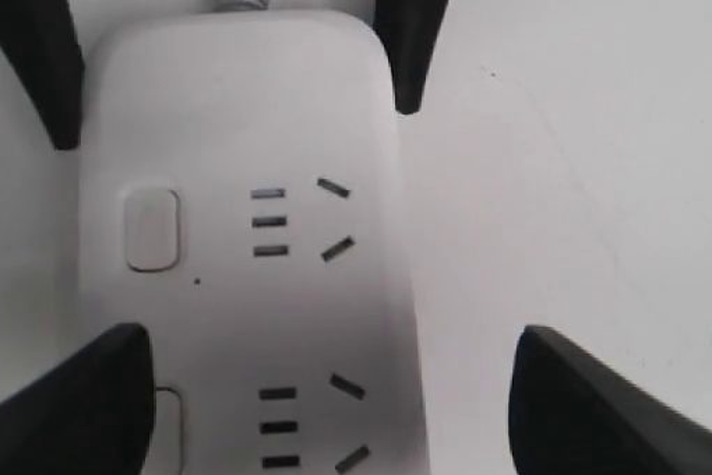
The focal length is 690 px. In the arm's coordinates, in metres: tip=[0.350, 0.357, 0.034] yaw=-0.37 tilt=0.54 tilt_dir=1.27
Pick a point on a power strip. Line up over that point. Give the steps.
Power strip: at (242, 193)
Spot straight below the gripper: (331, 401)
Error right in the image ~ -0.020 m
Error up in the image ~ 0.043 m
Image right, in the arm's axes = (cos(yaw), sin(yaw)) = (cos(-0.37), sin(-0.37)) = (0.932, -0.362)
Image up, in the arm's axes = (-sin(yaw), cos(yaw)) = (0.362, 0.932)
Move = error right * image right + error up * image up = -0.020 * (0.932, -0.362) + 0.043 * (0.362, 0.932) = (-0.003, 0.047) m
Goal = tip + move = (0.350, 0.357) + (-0.003, 0.047) = (0.347, 0.404) m
Distance to move = sqrt((-0.003)**2 + 0.047**2) = 0.047 m
Lined up before moving (within 0.02 m)? 0.047 >= 0.02, so no
